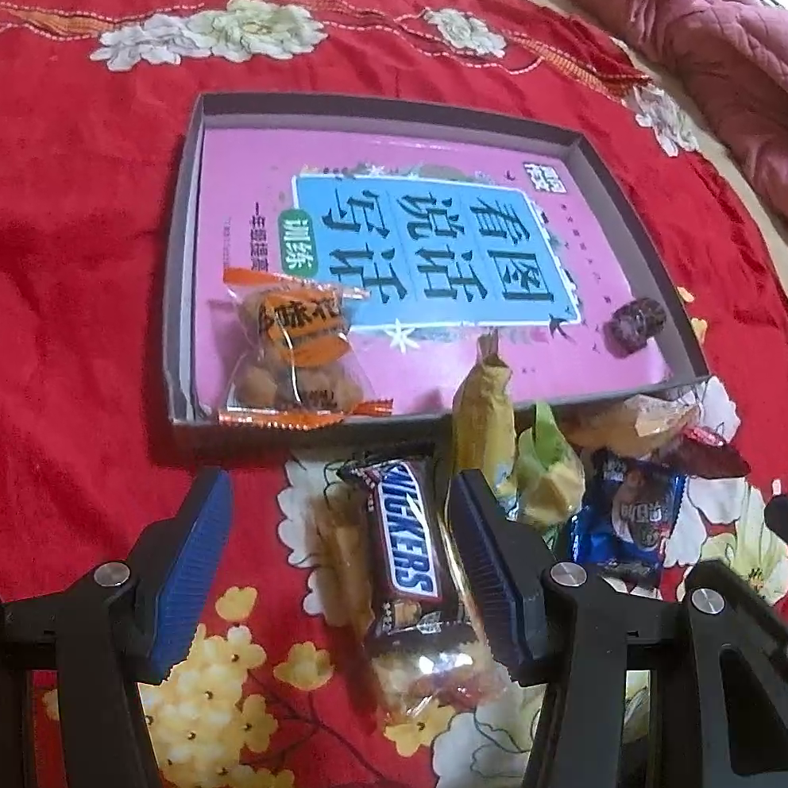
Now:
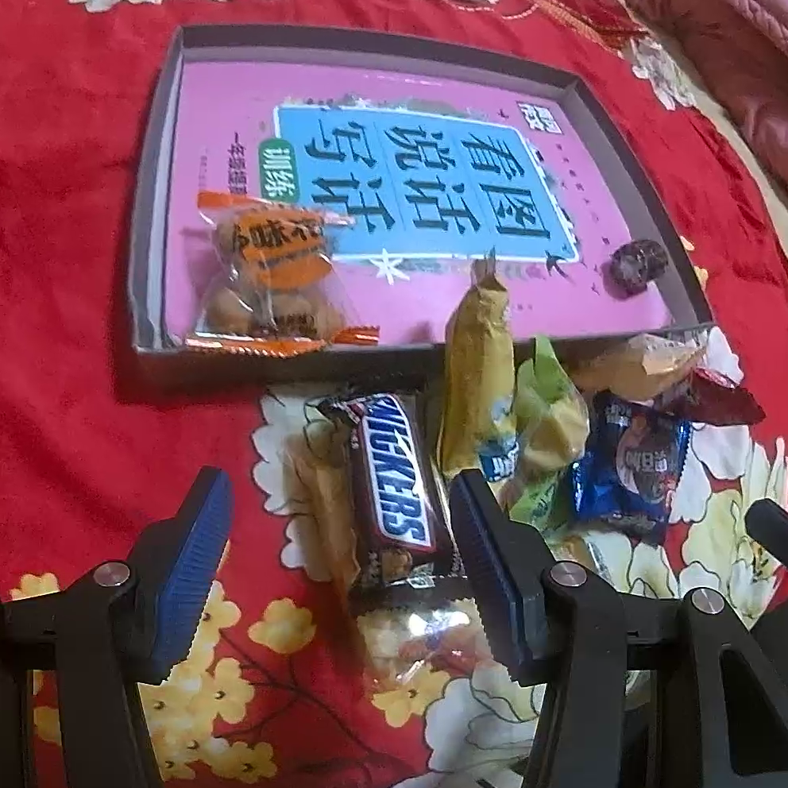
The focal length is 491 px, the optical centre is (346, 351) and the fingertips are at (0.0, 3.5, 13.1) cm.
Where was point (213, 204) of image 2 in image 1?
[238, 281]
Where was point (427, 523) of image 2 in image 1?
[435, 577]
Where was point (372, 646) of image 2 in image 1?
[384, 684]
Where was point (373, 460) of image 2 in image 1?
[387, 522]
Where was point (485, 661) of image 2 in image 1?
[488, 695]
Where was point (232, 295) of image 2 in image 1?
[259, 372]
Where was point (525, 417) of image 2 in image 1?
[525, 478]
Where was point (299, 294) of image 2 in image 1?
[320, 370]
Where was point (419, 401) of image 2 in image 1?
[429, 467]
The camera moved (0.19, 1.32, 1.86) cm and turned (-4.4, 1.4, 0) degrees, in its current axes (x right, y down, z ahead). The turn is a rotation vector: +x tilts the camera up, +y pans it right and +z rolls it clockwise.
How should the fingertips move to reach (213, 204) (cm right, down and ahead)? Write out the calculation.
In image 1: (238, 281)
Lens distortion: too large to triangulate
Estimated depth ≈ 20.1 cm
Right of the camera ≈ -5.8 cm
Down from the camera ≈ -6.4 cm
Offset = (right, down, depth) − fingertips = (-5.8, -6.4, 20.1) − (0.0, 3.5, 13.1) = (-5.8, -9.9, 7.0) cm
Between the fingers? no
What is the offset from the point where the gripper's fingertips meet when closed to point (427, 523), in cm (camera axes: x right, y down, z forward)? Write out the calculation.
In image 1: (435, 577)
Lens distortion: too large to triangulate
Estimated depth ≈ 14.8 cm
Right of the camera ≈ 2.6 cm
Down from the camera ≈ 5.5 cm
Offset = (right, down, depth) − fingertips = (2.6, 5.5, 14.8) − (0.0, 3.5, 13.1) = (2.6, 2.0, 1.7) cm
Between the fingers? no
